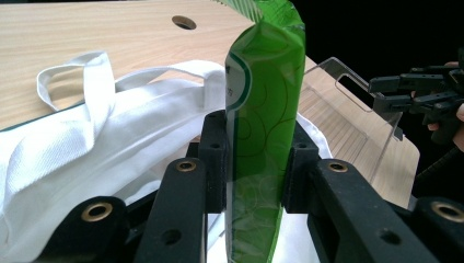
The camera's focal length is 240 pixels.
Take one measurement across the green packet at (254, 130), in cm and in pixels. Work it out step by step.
True span ≈ 2.3 cm
Opposite edges: (226, 131), (293, 130)
Apparent span = √((293 − 226)² + (131 − 130)²) = 67 px
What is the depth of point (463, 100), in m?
0.29
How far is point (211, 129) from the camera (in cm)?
9.6
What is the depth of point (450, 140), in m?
0.36
